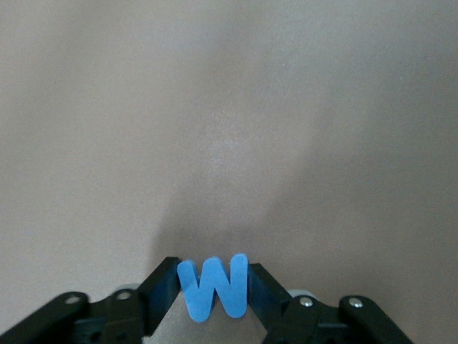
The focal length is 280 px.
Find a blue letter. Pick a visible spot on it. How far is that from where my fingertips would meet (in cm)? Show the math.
Where the fingertips would meet: at (213, 280), depth ≈ 16.4 cm
Blue letter: at (199, 292), depth ≈ 14.1 cm
Forward = object depth − fingertip depth = 14.1 − 16.4 = -2.3 cm
Right of the fingertips ≈ -0.6 cm
Down from the fingertips ≈ -0.3 cm
Straight-line distance = √(forward² + right² + down²) = √((-2.3)² + (-0.6)² + (-0.3)²) = 2.4 cm
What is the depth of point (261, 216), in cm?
15.3
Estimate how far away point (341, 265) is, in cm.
14.6
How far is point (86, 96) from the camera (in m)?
0.170
